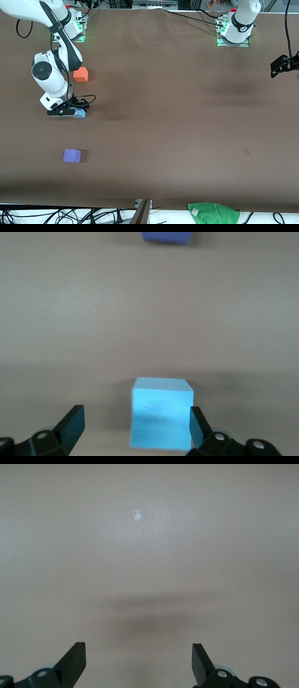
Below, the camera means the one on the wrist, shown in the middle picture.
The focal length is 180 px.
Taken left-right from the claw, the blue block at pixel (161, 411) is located 2.1 centimeters to the right.
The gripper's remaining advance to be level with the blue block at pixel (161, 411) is 0.5 centimeters.
